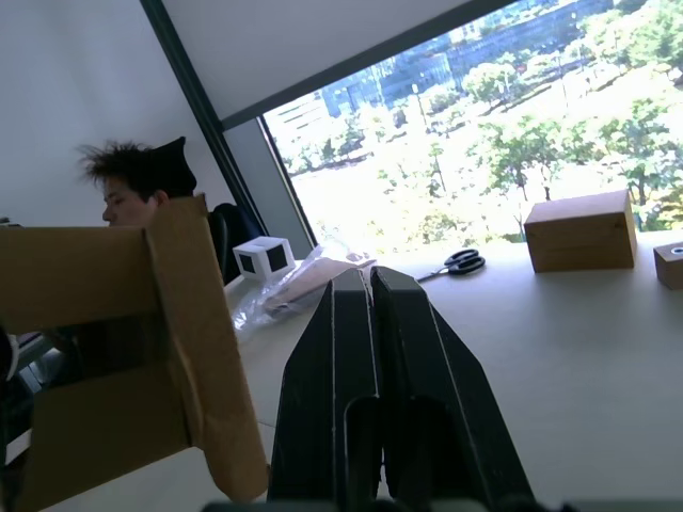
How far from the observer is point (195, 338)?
0.11 m

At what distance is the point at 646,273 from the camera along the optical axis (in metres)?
0.37

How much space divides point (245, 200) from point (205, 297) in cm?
85.9

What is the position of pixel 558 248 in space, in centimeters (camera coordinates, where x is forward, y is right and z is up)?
(42.1, 22.4, 0.5)

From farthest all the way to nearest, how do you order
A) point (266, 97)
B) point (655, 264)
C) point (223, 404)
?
point (266, 97) > point (655, 264) > point (223, 404)

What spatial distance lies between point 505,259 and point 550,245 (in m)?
0.08

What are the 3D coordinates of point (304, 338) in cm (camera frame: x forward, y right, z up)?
(7.2, -0.6, -1.5)

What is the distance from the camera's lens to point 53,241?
0.13 meters

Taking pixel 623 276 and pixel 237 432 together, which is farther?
pixel 623 276

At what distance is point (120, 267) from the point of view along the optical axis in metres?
0.14

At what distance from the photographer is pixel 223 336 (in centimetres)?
11.4

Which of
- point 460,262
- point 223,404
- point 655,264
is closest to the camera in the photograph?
point 223,404

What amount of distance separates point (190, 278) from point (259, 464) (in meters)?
0.05

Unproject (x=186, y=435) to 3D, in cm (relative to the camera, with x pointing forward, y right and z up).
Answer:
(12.8, -4.7, -5.6)

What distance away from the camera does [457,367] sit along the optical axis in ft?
0.22

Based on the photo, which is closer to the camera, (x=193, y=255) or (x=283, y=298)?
(x=193, y=255)

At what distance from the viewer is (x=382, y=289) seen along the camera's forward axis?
84 millimetres

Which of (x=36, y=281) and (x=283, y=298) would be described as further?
(x=283, y=298)

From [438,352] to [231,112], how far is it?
2.688 ft

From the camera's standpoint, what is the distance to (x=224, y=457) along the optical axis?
4.36 inches

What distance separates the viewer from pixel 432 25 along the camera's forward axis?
0.56m

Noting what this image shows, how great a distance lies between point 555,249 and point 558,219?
3.2 centimetres

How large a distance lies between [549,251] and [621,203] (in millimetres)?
79
